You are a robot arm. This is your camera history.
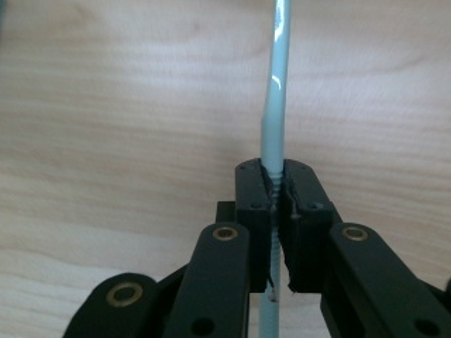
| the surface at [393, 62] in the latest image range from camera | 5 inches. |
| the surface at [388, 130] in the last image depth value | 5 inches. |
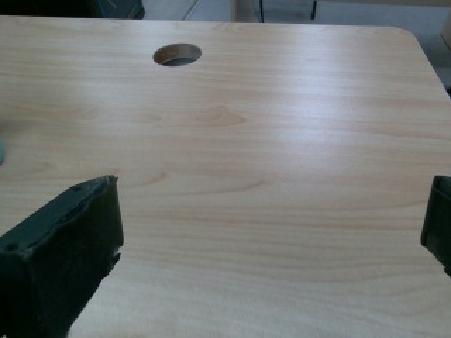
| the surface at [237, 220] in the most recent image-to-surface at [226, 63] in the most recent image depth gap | 5 inches. |
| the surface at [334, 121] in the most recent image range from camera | 9 inches. |
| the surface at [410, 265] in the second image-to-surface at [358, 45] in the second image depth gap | 6 inches. |
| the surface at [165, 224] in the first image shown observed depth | 6 inches. |
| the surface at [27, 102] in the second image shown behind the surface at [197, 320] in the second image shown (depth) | 5 inches. |
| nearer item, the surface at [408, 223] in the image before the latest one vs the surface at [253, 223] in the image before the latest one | The surface at [253, 223] in the image before the latest one. |
